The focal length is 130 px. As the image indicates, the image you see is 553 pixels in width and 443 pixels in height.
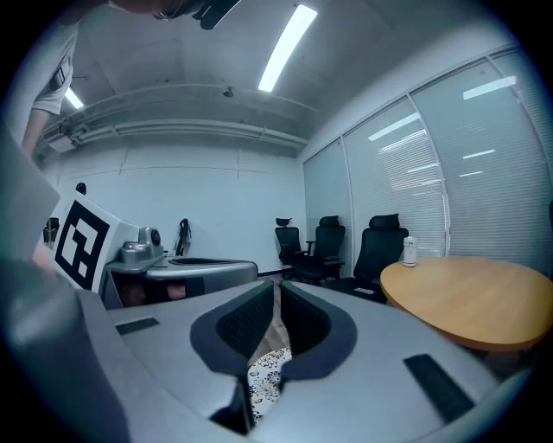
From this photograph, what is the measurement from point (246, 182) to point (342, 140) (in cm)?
180.5

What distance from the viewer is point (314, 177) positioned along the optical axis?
92.08 inches

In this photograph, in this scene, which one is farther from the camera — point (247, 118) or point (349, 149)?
point (247, 118)

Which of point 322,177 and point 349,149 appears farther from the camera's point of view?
point 322,177

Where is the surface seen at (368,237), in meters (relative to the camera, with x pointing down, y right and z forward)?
(0.201, 0.967, 1.221)

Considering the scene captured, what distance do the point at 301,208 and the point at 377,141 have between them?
186.3cm

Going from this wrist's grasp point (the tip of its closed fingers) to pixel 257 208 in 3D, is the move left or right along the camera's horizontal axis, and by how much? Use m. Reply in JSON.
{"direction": "left", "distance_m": 0.381}

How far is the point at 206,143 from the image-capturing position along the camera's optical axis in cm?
217.7

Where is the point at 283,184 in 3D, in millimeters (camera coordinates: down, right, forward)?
(-719, 121, 2691)

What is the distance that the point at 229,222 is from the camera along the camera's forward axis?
7.417 feet

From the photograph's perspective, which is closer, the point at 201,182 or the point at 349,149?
the point at 349,149

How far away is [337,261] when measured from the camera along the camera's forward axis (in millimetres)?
1220

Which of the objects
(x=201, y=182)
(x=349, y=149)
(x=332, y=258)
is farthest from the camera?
(x=201, y=182)

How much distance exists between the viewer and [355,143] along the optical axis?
144.3cm

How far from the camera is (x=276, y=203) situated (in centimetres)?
260.2

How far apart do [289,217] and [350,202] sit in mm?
1311

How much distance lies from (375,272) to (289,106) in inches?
120.33

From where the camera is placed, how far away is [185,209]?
1.990 meters

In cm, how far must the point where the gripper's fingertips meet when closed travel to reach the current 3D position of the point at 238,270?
2.9

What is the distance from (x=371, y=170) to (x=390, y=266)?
1.158 metres

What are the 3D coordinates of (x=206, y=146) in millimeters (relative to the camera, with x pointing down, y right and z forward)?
(-1414, -1413, 2169)

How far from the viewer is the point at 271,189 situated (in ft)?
8.502

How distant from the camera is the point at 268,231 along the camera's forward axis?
2.511 meters

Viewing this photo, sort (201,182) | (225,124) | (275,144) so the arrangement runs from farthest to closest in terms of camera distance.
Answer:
(275,144)
(201,182)
(225,124)

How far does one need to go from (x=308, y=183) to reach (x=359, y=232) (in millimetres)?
1394

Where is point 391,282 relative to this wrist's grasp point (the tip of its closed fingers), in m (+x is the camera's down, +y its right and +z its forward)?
(0.236, 0.522, 0.335)

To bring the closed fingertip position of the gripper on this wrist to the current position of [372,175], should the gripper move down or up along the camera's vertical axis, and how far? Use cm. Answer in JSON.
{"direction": "up", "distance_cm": 56.2}
